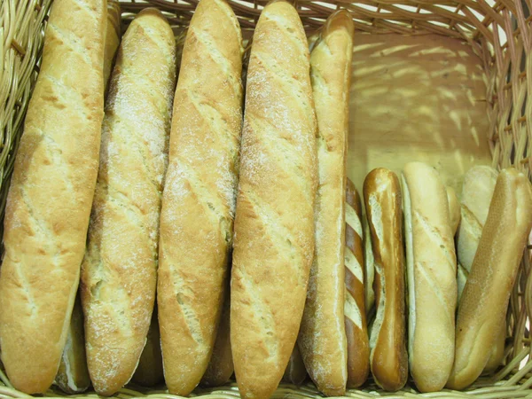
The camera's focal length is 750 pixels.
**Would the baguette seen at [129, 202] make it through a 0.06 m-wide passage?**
no

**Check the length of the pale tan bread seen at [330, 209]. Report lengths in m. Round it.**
0.52

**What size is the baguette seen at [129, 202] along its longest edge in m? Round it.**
0.52

